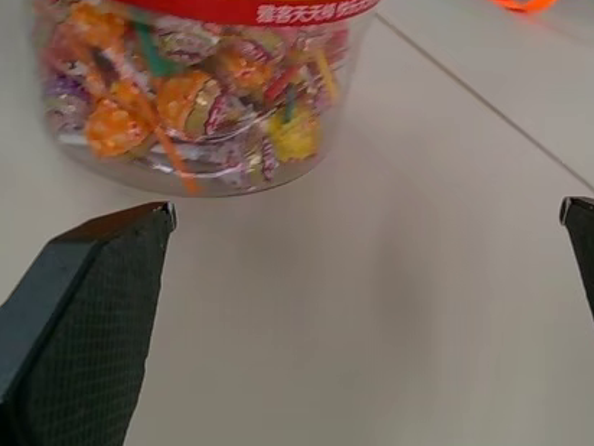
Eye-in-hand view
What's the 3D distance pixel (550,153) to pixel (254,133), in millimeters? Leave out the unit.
166
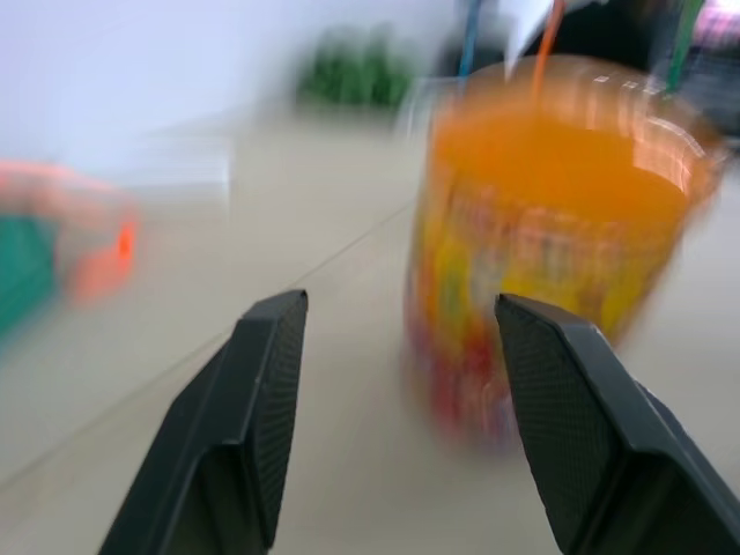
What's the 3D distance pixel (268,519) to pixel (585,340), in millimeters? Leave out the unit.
56
